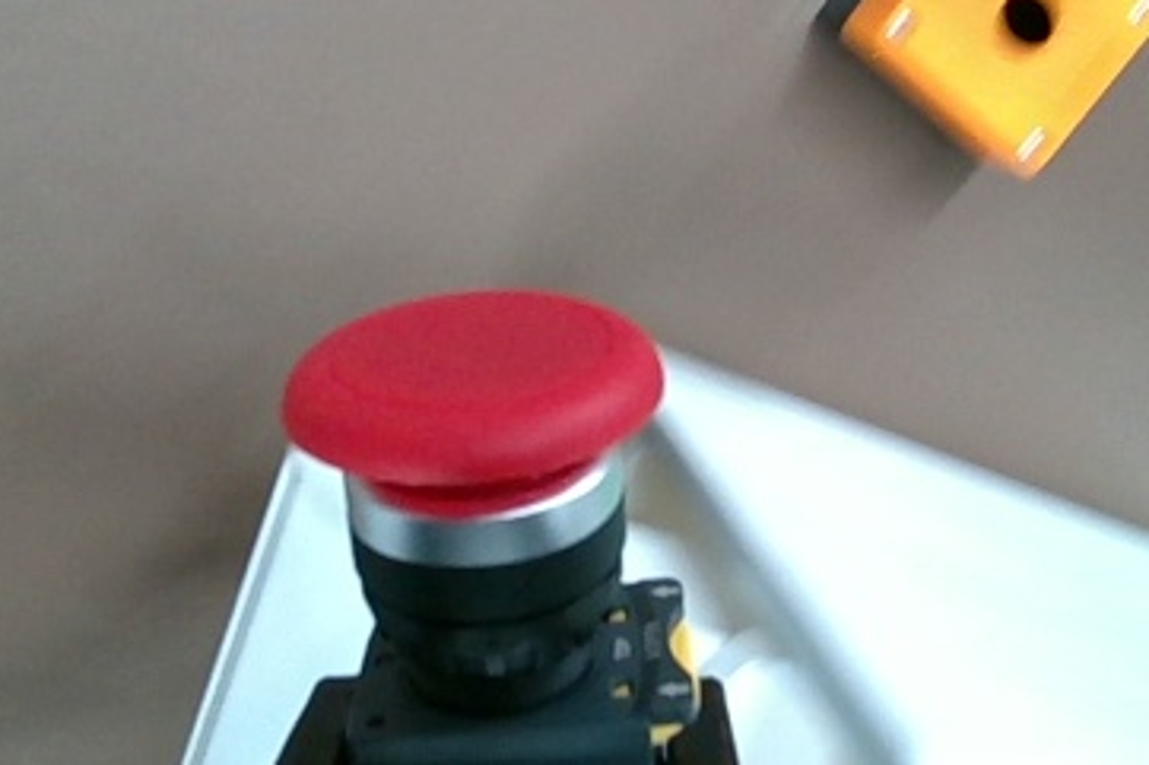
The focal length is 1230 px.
Any idea how wide the red cap at [480, 401] is?
3.8 centimeters
Estimate the distance from the camera to the orange box at [995, 1].
39.8 centimeters
Report the depth value at the red cap at [480, 401].
12.1 centimeters
